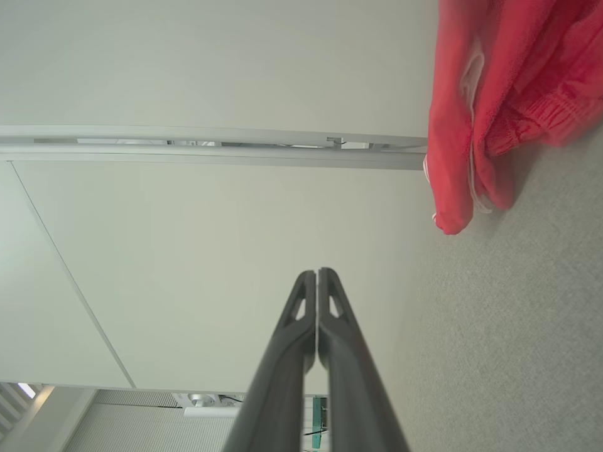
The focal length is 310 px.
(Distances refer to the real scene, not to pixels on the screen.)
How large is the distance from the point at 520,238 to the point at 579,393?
98 mm

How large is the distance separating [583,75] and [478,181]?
8.3 centimetres

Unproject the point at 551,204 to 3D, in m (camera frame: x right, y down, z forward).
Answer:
(0.151, -0.013, 0.178)

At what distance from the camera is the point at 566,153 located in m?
0.166

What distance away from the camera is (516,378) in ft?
0.675

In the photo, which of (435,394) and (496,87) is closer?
(496,87)

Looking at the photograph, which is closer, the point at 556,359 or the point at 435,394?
the point at 556,359

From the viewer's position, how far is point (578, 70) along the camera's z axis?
0.139 meters

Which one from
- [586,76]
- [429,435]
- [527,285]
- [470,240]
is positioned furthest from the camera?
[429,435]

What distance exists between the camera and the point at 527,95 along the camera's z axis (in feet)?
0.524

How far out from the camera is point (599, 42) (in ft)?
0.419

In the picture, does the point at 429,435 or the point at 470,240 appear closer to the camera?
the point at 470,240

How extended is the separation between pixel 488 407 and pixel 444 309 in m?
0.118

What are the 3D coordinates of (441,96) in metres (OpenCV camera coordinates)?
(0.084, -0.078, 0.181)

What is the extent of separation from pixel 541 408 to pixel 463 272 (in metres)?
0.134

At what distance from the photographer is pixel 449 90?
6.91 inches

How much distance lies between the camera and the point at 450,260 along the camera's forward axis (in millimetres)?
336

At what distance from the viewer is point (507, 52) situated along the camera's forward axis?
0.149 meters

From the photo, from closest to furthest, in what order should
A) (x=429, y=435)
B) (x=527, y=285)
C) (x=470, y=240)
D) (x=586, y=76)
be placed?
(x=586, y=76) → (x=527, y=285) → (x=470, y=240) → (x=429, y=435)

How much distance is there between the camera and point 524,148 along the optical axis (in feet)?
0.670

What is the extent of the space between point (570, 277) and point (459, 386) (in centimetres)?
19.0

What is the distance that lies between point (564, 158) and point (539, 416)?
0.522 ft

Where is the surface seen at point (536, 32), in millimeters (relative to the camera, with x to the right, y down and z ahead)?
(113, -93, 138)
